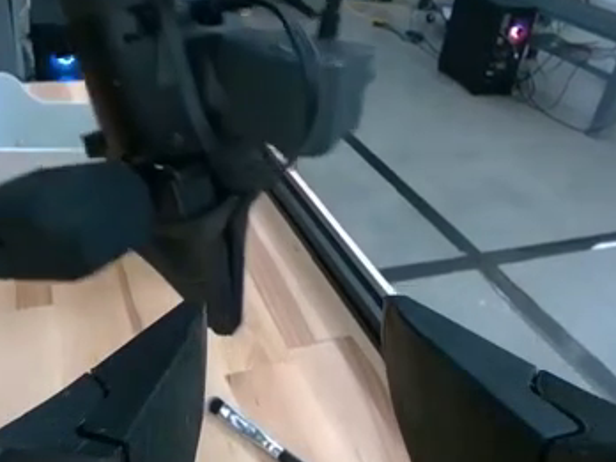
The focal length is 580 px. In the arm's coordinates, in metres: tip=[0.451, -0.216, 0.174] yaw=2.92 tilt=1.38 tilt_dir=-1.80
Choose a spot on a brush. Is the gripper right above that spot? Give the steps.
Brush: pixel (298, 461)
Spot straight below the gripper: below the image
Gap right in the image: about 0.020 m
Gap up in the image: about 0.102 m
Image right, in the arm's axes = (cos(yaw), sin(yaw)) = (cos(2.92), sin(2.92)) = (-0.976, 0.220)
Image up, in the arm's axes = (-sin(yaw), cos(yaw)) = (-0.220, -0.976)
Move = gap right * image right + gap up * image up = 0.020 * (-0.976, 0.220) + 0.102 * (-0.220, -0.976) = (-0.042, -0.095) m
New position = tip + move = (0.451, -0.216) + (-0.042, -0.095) = (0.409, -0.311) m
Distance to move = sqrt((-0.042)^2 + (-0.095)^2) = 0.104 m
Lined up (within 0.02 m)? 0.104 >= 0.02, so no
